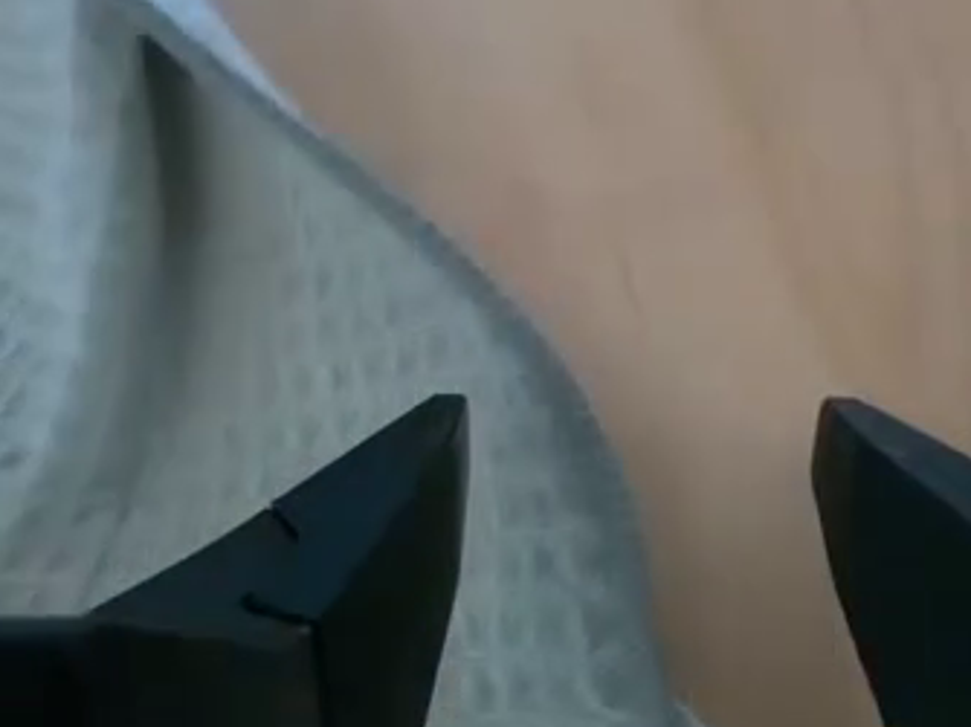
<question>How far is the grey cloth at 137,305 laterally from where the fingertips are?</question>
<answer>left by 7.7 cm</answer>
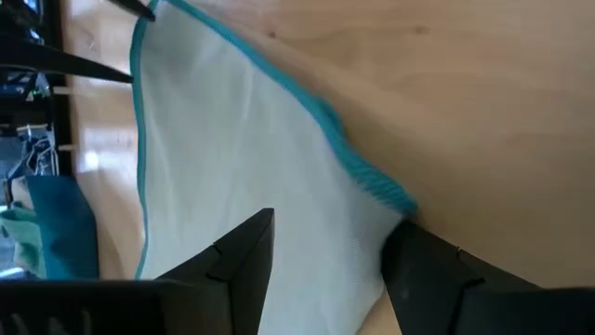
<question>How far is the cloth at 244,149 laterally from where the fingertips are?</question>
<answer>left by 4.0 cm</answer>
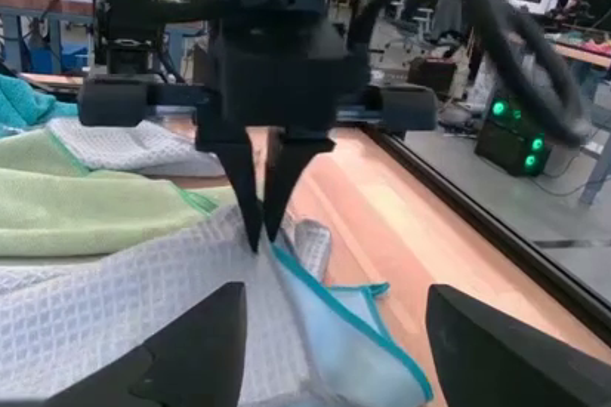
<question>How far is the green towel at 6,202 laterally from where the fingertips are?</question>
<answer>left by 25.0 cm</answer>
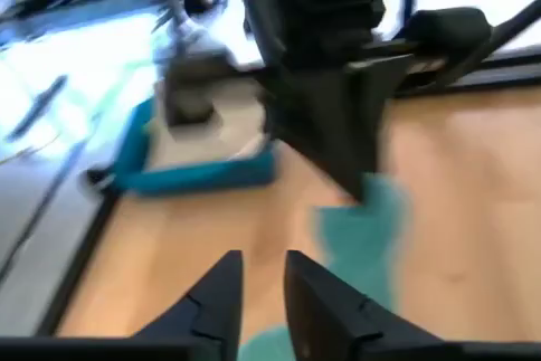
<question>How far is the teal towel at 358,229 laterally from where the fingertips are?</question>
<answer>right by 14.3 cm</answer>
